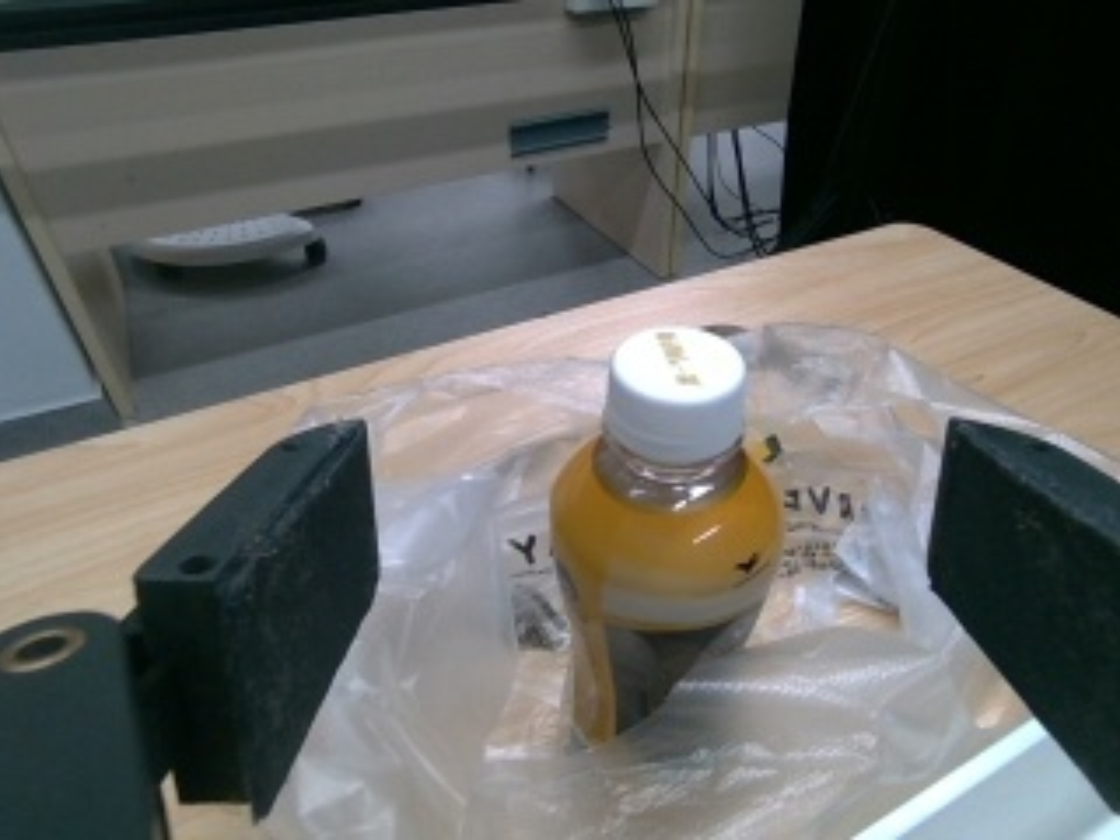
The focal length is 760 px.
Give the true size of the bottle at (663,502) along its longest axis. (Unit: inches) Reply in plain English.

The actual length of the bottle at (663,502) is close to 3.2 inches.

If you stretched a string from the white cap at (673,404) straight to the bottle at (663,502), how long would it be, in inches? Reply in plain English.

distance from the white cap at (673,404) to the bottle at (663,502) is roughly 1.0 inches

Find the true width of the bottle at (663,502). (Unit: inches) Reply in plain English.

The real-world width of the bottle at (663,502) is close to 2.1 inches.

check: width of the white cap at (673,404) < 0.51 inches? Reply YES or NO.

NO

